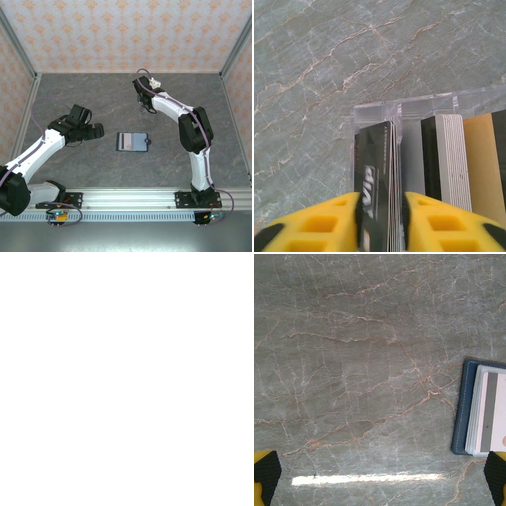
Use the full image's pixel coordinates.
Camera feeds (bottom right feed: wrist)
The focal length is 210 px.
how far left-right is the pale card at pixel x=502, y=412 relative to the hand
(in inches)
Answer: Right: 5.2 in.
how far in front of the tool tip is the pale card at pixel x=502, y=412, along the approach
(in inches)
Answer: 4.9 in.
